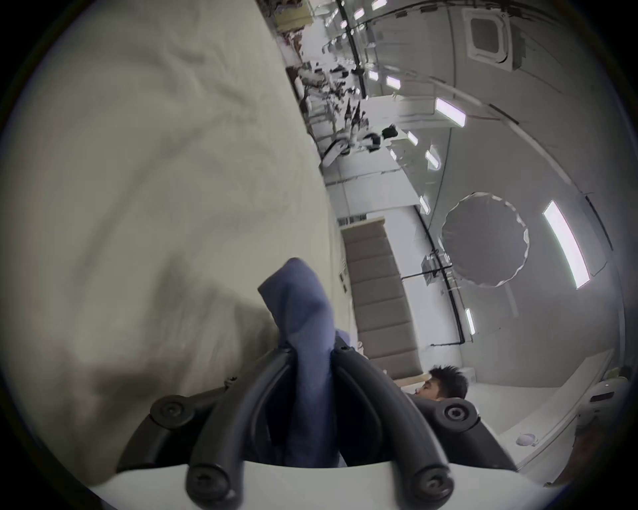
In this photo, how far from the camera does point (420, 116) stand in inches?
178.72

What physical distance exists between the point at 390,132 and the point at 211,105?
9.472ft

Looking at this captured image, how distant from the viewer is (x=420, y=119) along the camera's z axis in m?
4.604

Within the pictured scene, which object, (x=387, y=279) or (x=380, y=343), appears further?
(x=387, y=279)

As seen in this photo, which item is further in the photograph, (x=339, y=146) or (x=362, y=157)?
(x=362, y=157)

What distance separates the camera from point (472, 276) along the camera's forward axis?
47.28 inches

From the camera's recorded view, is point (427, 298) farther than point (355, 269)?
Yes

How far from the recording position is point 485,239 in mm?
1175

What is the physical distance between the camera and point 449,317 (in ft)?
18.717

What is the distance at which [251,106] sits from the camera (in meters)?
0.206

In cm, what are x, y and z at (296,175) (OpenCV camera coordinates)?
(-5.5, -19.4, 42.6)

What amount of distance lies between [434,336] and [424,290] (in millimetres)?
1822

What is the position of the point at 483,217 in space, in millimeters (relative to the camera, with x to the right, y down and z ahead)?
(1409, -331, 1192)

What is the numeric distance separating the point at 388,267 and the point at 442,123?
688.0cm

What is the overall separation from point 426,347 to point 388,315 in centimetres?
633.8

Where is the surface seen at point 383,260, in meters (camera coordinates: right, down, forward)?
(0.435, 0.031, 1.226)

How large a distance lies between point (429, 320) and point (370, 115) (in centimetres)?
729.2

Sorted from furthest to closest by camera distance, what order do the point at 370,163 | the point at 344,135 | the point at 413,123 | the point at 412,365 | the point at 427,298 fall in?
1. the point at 427,298
2. the point at 413,123
3. the point at 370,163
4. the point at 344,135
5. the point at 412,365

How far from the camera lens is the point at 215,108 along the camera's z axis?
12.5 centimetres

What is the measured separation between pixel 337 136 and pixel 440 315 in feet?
22.169

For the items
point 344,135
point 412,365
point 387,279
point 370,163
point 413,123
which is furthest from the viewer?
point 413,123

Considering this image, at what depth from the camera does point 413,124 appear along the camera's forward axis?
188.38 inches

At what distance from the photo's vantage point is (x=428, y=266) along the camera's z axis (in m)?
6.408
